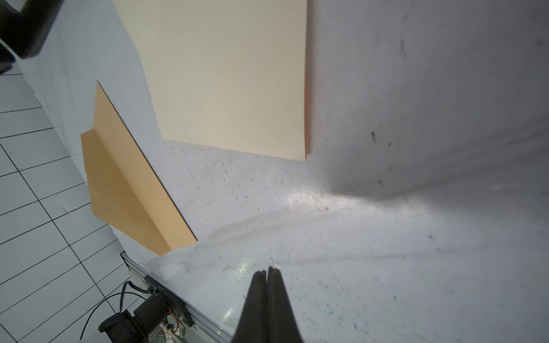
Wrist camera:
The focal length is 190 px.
**How is the darker tan envelope positioned relative to the gripper's fingertips? Answer with x, y, z in mm, where the camera axes are x right, y down, z forward.**
(-235, -22, 219)

